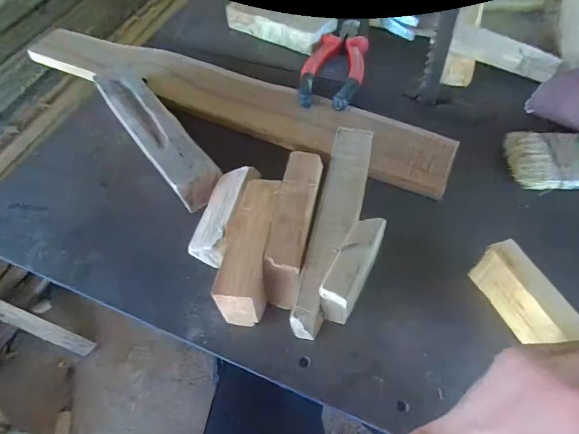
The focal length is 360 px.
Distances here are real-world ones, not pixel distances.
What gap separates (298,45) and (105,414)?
96.7cm

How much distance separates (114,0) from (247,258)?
1538 mm

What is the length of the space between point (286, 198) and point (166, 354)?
912mm

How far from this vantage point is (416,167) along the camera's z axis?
1.075 feet

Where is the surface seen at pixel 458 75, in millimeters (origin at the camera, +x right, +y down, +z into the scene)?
(185, -155, 400)

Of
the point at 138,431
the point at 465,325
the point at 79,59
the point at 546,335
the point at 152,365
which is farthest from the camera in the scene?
the point at 152,365

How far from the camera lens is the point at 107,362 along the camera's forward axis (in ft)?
3.218

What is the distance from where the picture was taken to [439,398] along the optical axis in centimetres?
24.4

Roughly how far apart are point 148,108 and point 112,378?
872mm

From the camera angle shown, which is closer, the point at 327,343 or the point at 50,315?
the point at 327,343

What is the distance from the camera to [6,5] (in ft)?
3.581

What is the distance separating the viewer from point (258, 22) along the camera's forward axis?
0.453 meters

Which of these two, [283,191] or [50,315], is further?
[50,315]

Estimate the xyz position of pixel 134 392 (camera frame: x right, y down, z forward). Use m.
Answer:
(-0.401, 0.454, 0.935)

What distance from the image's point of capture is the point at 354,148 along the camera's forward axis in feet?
0.937

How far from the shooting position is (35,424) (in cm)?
88.8

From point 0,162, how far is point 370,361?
3.950 ft

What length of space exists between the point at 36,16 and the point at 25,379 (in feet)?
3.635

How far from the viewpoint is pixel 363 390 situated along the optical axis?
250 mm

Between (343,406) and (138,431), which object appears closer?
(343,406)

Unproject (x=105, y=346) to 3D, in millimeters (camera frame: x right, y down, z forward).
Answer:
(-511, 359, 1000)

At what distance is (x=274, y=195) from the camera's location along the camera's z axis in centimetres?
26.4

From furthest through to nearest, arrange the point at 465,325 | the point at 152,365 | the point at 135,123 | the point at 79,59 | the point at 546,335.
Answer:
the point at 152,365 > the point at 79,59 > the point at 135,123 > the point at 465,325 > the point at 546,335
